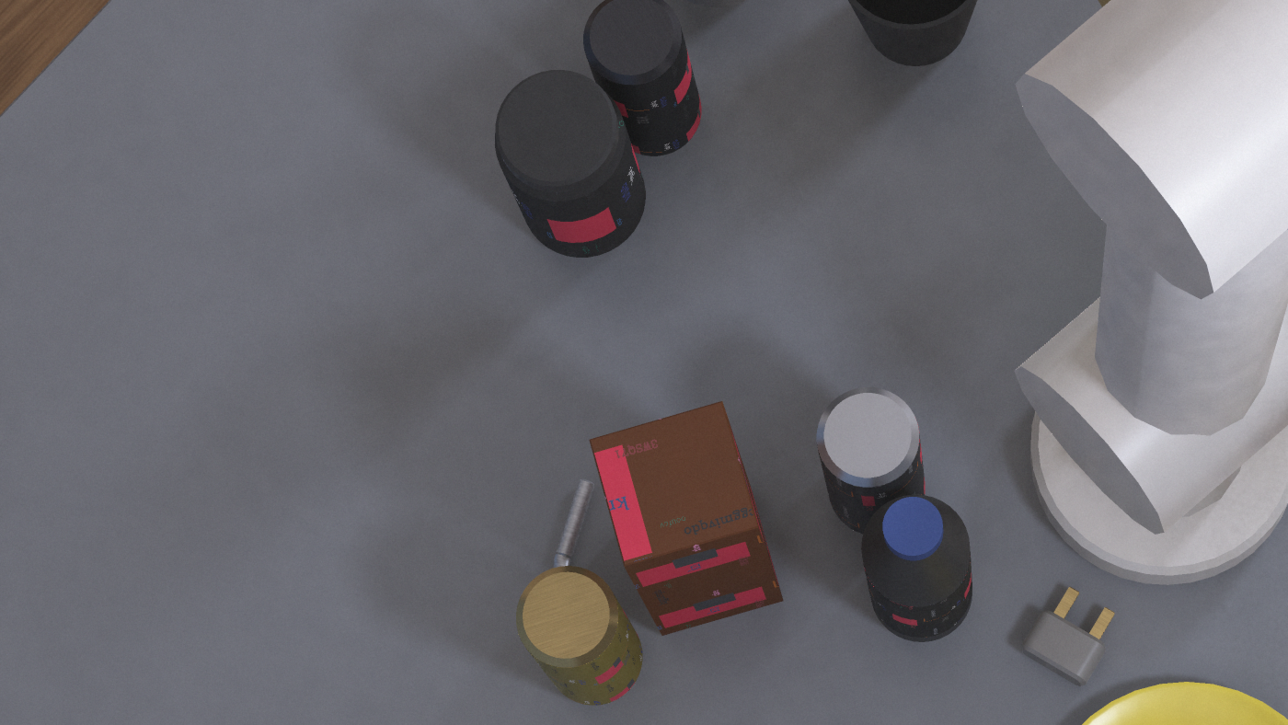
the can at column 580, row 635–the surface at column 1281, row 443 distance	0.40 m.
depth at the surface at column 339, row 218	2.04 m.
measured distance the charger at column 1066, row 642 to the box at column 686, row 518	0.26 m.
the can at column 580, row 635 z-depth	1.83 m.
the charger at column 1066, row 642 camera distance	1.91 m.
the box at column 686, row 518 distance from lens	1.77 m.
